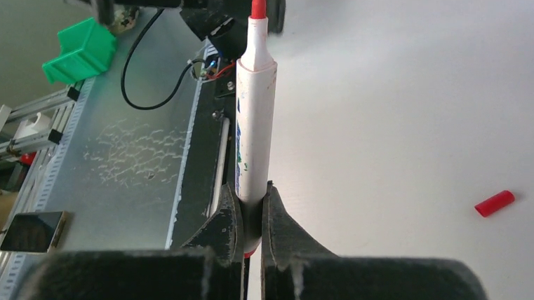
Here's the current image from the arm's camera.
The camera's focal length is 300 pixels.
breadth of the green bin	18.5 centimetres
the green bin depth value	69.5 centimetres
